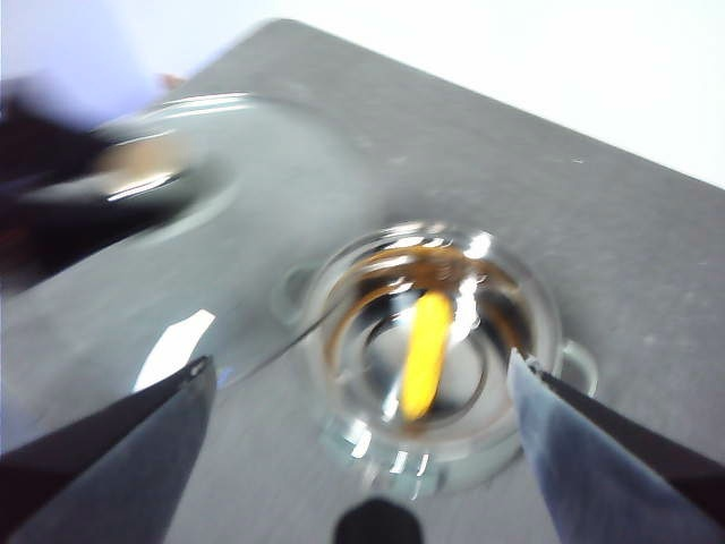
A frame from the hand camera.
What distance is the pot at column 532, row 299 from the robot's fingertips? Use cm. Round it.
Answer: Approx. 38 cm.
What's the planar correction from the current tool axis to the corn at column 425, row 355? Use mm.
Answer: 52 mm to the right and 184 mm down.
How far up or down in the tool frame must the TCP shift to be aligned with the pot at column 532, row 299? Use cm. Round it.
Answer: 12 cm down.
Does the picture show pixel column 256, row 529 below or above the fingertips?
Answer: Below.
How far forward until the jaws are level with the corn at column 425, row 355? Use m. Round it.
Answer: Approx. 0.33 m.
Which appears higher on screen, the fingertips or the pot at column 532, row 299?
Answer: The pot at column 532, row 299.
